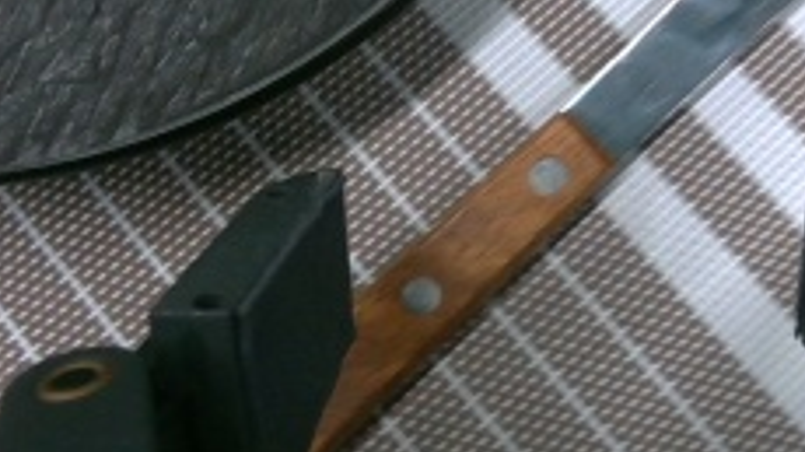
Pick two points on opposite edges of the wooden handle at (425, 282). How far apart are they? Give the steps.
Actual size ≈ 1.6 cm
Edge pixels: (400, 258), (468, 324)
Size in the image = √((468 - 400)² + (324 - 258)²) = 95 px
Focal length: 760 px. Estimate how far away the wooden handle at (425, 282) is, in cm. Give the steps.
Depth = focal length × actual size / size in the image = 760 × 1.6 / 95 = 12.8 cm
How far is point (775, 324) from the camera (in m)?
0.14
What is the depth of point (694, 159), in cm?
13.8
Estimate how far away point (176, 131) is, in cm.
11.6
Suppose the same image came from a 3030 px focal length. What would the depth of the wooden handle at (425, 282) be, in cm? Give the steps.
Depth = focal length × actual size / size in the image = 3030 × 1.6 / 95 = 51.0 cm
